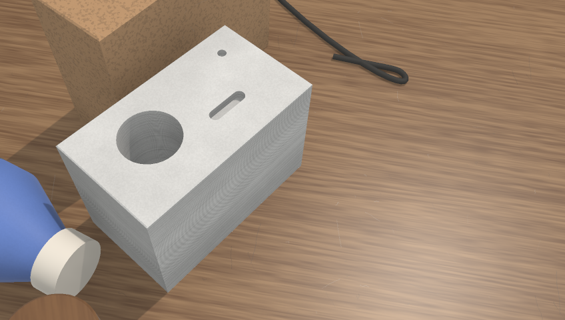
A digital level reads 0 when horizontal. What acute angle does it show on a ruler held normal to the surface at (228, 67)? around 90°
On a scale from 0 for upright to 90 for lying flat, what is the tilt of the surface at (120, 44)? around 0°
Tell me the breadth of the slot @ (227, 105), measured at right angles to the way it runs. around 0.6 cm
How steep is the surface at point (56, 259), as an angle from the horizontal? around 13°
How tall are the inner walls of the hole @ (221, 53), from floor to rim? around 0.3 cm
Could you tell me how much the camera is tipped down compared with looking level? around 56°
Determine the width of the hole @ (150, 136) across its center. around 2.9 cm
